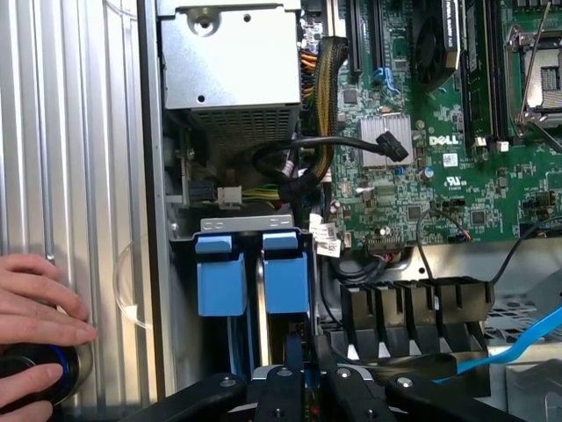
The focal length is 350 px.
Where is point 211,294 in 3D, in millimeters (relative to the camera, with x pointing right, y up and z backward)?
(-34, -39, -168)

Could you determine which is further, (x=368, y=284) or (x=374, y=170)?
(x=374, y=170)

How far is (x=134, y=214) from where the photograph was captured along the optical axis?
1.089 feet

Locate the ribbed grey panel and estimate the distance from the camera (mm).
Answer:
(88, 176), 331 mm

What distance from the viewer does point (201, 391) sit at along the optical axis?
9.8cm

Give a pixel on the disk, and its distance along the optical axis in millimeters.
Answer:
(285, 273), 170 millimeters

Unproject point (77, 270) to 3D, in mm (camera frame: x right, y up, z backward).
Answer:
(-195, -53, -329)

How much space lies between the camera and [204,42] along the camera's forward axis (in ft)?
0.53

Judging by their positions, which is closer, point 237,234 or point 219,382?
point 219,382

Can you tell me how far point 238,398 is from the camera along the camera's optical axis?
0.330 feet

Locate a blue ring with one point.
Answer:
(62, 362)

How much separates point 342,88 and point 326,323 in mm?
208

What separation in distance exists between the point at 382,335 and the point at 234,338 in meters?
0.10

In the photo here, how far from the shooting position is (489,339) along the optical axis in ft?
0.80

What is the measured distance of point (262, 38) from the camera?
0.530 feet

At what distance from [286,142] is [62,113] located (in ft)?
0.79

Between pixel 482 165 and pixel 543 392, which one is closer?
pixel 543 392

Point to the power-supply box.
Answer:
[233, 57]

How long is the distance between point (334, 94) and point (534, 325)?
7.24 inches

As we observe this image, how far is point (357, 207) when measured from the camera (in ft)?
1.02

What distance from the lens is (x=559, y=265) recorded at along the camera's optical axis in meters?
0.33
